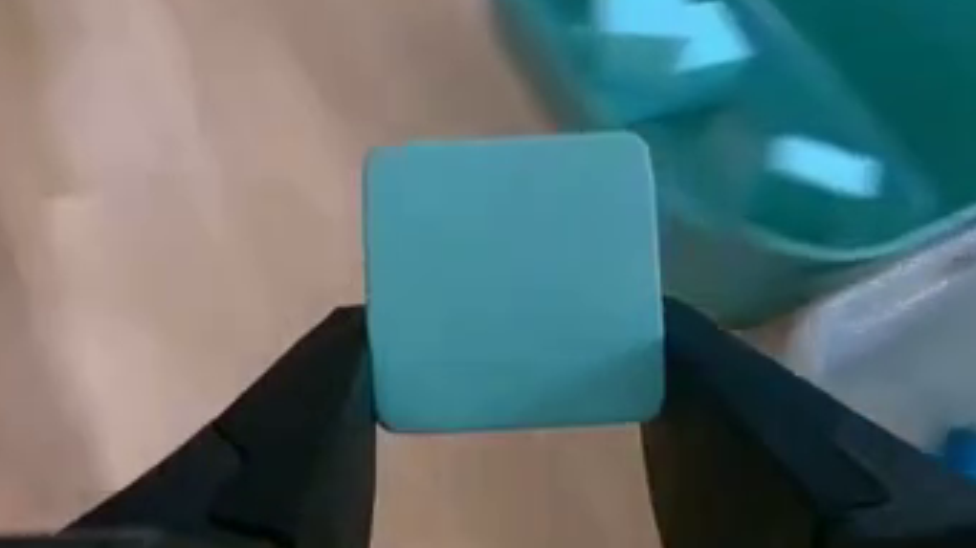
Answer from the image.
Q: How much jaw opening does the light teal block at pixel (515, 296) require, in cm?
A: 2.9 centimetres
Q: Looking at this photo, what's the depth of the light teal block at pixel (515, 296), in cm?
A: 9.4 centimetres
